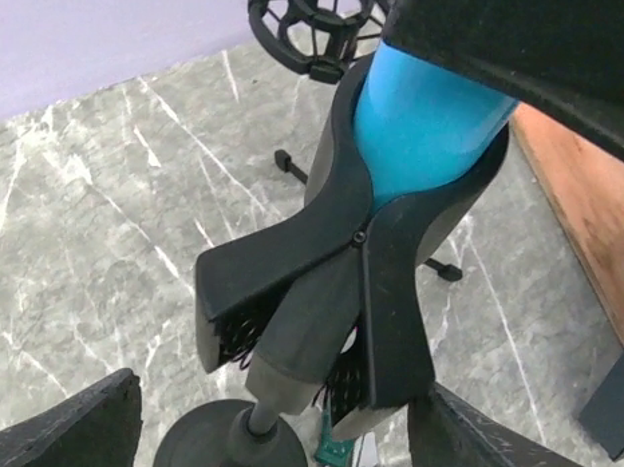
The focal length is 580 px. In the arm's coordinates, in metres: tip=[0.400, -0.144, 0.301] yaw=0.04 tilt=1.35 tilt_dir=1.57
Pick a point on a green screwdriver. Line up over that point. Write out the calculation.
Green screwdriver: pixel (334, 452)
Spot straight below the gripper: (274, 384)
Error right in the image ≈ 0.085 m
Error up in the image ≈ 0.047 m, after correcting for the viewing angle (in raw pixels, the point is below the landing spot)
Image right, in the arm's axes = (cos(yaw), sin(yaw)) = (cos(0.04), sin(0.04)) = (0.999, 0.040)
Image up, in the arm's axes = (-sin(yaw), cos(yaw)) = (-0.040, 0.999)
Move = error right × image right + error up × image up = 0.085 × (0.999, 0.040) + 0.047 × (-0.040, 0.999) = (0.083, 0.050) m
Goal = tip + move = (0.400, -0.144) + (0.083, 0.050) = (0.483, -0.094) m
Distance to move = √(0.083² + 0.050²) = 0.097 m
Already lined up (within 0.02 m)? 0.097 ≥ 0.02, so no
